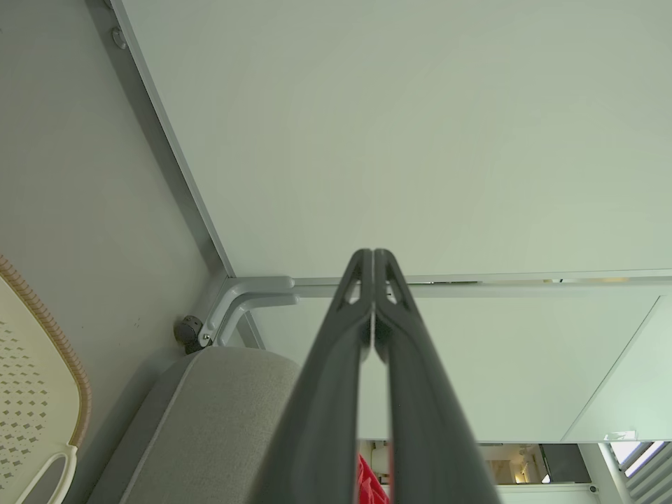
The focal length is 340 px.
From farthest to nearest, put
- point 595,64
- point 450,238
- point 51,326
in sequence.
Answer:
1. point 450,238
2. point 595,64
3. point 51,326

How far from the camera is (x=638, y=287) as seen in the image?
0.80 m

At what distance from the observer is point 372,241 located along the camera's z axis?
81.1cm

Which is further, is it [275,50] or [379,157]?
[379,157]

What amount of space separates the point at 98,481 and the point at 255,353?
0.31 meters

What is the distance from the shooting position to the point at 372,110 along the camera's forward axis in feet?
2.02

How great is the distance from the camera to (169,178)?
804 millimetres

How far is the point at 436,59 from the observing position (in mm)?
546

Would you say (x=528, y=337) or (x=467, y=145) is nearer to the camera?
(x=467, y=145)

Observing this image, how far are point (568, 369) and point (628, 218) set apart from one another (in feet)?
1.93

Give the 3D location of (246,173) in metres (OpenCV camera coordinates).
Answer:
(-0.186, -0.166, 0.734)

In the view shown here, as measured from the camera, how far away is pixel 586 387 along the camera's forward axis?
43.57 inches

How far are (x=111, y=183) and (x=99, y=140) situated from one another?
77 millimetres

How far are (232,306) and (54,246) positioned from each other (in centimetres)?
47.9

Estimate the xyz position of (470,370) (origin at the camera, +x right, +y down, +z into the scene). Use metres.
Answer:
(0.447, 0.393, 1.111)

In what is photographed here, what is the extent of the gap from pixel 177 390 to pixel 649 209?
101.9 centimetres

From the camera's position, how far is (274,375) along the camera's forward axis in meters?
0.66

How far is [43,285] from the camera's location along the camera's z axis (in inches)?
20.46

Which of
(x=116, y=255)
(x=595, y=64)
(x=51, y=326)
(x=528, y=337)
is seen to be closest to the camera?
(x=51, y=326)

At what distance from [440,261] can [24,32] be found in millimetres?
858

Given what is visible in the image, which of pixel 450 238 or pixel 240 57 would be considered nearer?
pixel 240 57

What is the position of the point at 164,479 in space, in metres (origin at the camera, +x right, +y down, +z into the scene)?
(-0.254, 0.337, 0.523)

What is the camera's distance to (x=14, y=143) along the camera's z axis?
47.5 cm
